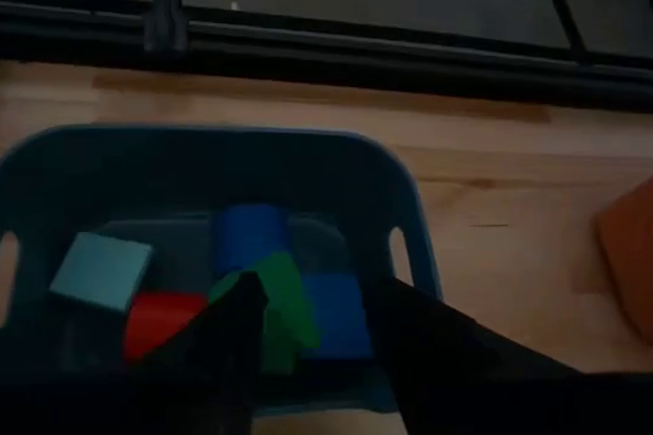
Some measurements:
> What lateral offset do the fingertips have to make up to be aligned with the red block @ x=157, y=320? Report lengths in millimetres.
60 mm to the left
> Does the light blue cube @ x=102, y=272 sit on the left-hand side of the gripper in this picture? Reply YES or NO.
YES
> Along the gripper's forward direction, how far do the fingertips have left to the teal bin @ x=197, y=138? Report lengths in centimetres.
5.8 cm
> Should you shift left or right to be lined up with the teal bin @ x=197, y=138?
left
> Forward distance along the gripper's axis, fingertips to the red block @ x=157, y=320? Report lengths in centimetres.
3.5 cm
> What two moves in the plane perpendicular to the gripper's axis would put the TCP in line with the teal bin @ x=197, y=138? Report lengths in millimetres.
44 mm to the left; 34 mm up
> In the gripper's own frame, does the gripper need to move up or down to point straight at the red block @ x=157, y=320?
down
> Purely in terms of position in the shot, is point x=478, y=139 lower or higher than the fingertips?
higher
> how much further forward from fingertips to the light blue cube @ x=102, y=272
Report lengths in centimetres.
4.8 cm
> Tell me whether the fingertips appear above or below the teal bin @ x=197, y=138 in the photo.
below
